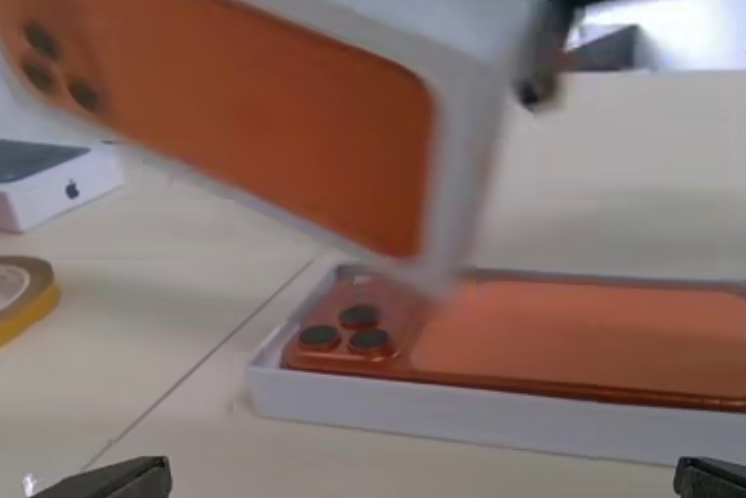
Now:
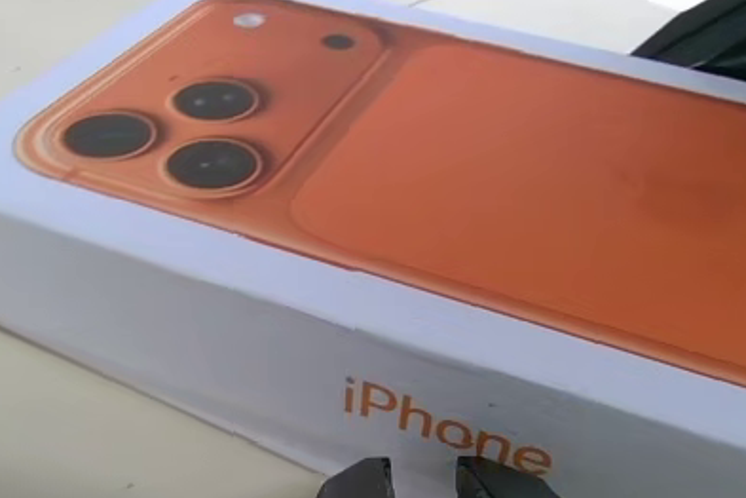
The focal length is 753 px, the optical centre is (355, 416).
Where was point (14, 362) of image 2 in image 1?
[320, 408]
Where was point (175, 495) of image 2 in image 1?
[419, 442]
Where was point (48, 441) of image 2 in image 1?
[352, 435]
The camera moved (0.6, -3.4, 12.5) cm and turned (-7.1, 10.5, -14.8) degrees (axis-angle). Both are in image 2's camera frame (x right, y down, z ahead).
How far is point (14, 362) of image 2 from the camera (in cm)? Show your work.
Same point in image 1: (320, 408)
Lens distortion: small
With the camera's turn undone = (320, 408) rotated by (7.1, -10.5, 14.8) degrees = (195, 286)
Parallax in x = 195 − 14 = 181 px
Pixels from centre = 195 − 355 = -160 px
Depth = (focal length × move right − pixels from centre × move ahead) ÷ parallax = (753 × 0.6 − (-160) × 12.5) ÷ 181 = (451.8 − (-2000)) ÷ 181 = 2451.8 ÷ 181 = 13.5 cm
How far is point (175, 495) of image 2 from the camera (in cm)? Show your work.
Same point in image 1: (419, 442)
Lens distortion: small
With the camera's turn undone = (419, 442) rotated by (7.1, -10.5, 14.8) degrees = (285, 347)
Parallax in y = 347 − 495 = -148 px
Pixels from centre = 347 − 416 = -69 px
Depth = (focal length × move down − pixels from centre × move ahead) ÷ parallax = (753 × (-3.4) − (-69) × 12.5) ÷ (-148) = (-2560.2 − (-862.5)) ÷ (-148) = -1697.7 ÷ (-148) = 11.5 cm
